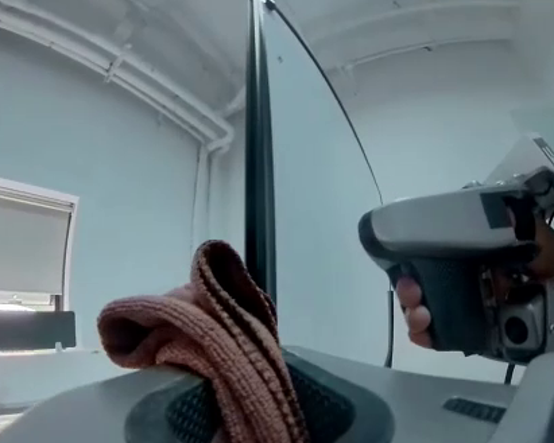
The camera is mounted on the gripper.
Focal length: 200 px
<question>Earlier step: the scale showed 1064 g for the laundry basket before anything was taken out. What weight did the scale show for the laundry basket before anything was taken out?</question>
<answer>The scale showed 1064 g.</answer>
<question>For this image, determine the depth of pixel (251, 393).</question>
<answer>Judging by eye, pixel (251, 393) is 0.05 m from the camera.</answer>
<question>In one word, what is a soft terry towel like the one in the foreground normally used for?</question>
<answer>Cleaning</answer>
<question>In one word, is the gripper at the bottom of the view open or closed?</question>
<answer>Closed</answer>
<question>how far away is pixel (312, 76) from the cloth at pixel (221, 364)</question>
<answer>The cloth at pixel (221, 364) and pixel (312, 76) are 0.46 m apart.</answer>
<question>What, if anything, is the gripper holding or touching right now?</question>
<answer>The gripper is holding a folded reddish-brown cloth.</answer>
